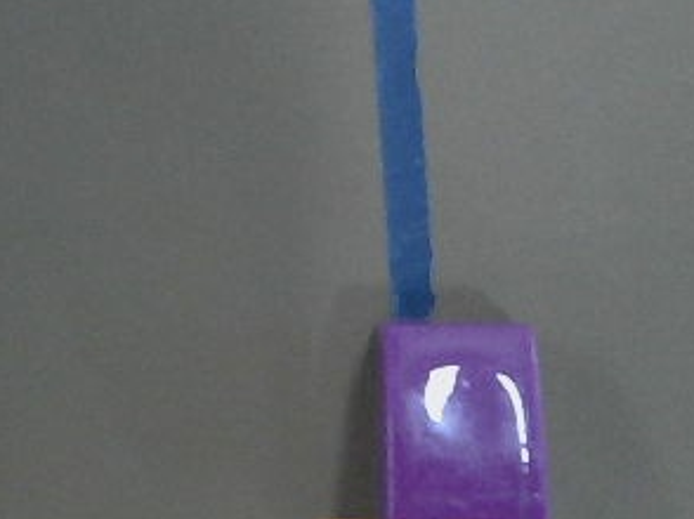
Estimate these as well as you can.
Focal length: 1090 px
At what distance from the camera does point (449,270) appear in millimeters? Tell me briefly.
240 mm, roughly.
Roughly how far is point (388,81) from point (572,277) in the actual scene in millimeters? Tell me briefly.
That's roughly 59 mm.
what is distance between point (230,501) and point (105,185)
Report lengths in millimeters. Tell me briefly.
Roughly 74 mm in a straight line.
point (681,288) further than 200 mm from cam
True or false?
True.
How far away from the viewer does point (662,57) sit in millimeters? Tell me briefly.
About 242 mm.
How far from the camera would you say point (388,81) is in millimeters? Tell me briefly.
It's 239 mm away.
